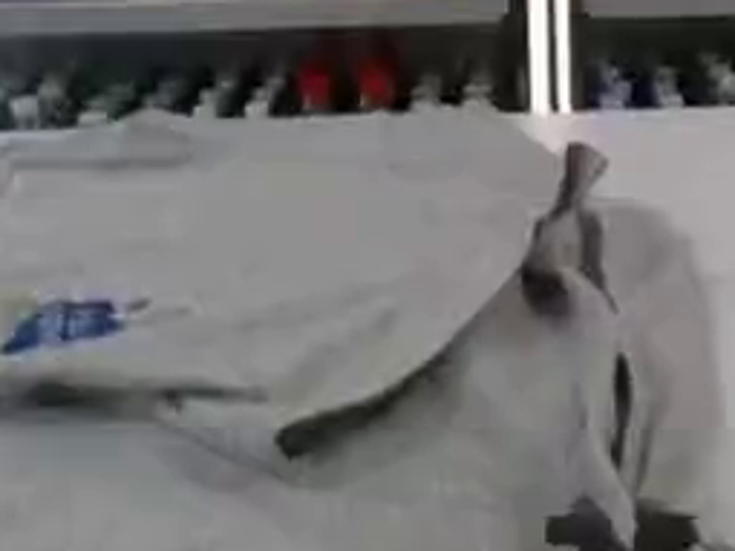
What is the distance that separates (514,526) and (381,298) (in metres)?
0.129

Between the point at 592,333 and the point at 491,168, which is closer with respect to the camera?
the point at 592,333

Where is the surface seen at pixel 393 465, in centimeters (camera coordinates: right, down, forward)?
(0.7, 5.1, 26.2)

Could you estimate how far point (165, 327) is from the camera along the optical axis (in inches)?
13.41

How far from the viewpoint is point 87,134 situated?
535mm

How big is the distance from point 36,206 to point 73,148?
0.065 m

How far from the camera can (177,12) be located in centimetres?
125.4

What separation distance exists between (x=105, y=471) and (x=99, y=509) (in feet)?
0.054

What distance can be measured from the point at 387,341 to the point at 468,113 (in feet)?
0.752

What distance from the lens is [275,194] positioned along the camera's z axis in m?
0.443

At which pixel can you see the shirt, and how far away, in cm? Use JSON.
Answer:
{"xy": [99, 445], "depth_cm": 28.9}

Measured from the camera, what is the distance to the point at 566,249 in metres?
0.333

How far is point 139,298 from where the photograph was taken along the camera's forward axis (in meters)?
0.368

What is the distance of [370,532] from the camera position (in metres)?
0.235

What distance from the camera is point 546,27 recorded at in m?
1.125

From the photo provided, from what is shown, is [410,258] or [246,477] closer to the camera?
[246,477]

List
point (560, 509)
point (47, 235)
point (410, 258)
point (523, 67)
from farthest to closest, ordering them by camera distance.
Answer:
point (523, 67) → point (47, 235) → point (410, 258) → point (560, 509)

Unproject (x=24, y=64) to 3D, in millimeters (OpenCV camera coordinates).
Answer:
(-474, -298, 1535)
